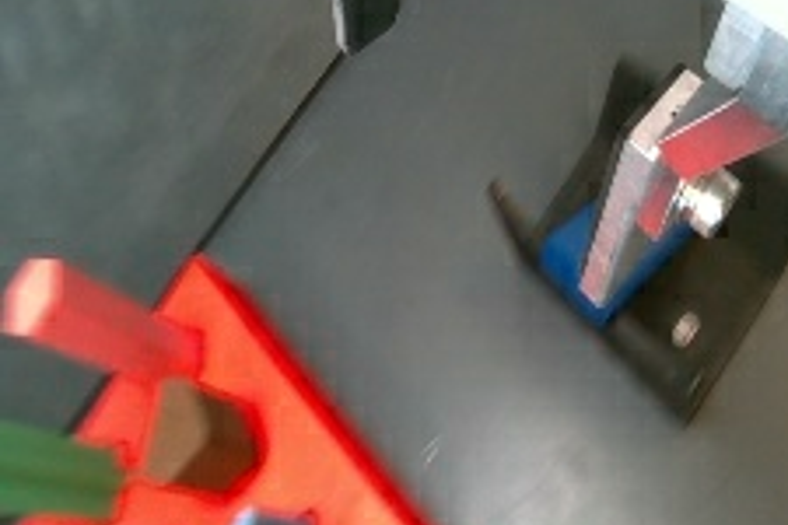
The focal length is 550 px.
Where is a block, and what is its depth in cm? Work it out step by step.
Location: (201, 439)
Endpoints: (151, 427), (257, 448)
Size in pixels = sqrt((257 - 151)^2 + (448 - 427)^2) = 108 px
Actual size ≈ 5.4 cm
Distance = focal length * actual size / size in pixels = 550 * 5.4 / 108 = 27.5 cm
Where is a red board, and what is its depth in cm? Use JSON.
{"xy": [313, 463], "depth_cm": 29.8}
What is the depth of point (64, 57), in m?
0.397
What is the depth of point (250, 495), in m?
0.306
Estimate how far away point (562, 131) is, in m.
0.364
